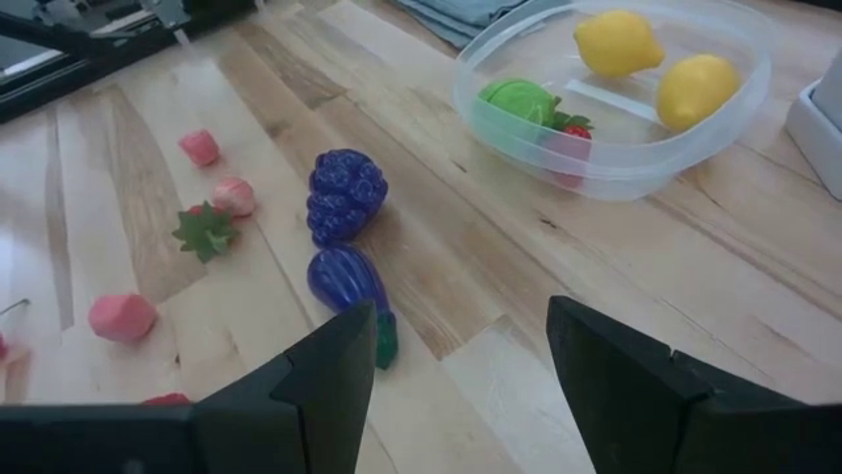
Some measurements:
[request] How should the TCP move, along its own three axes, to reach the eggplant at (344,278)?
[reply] 5.2 cm to the left, 4.3 cm down and 10.9 cm forward
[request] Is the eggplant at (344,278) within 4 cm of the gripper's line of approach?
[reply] no
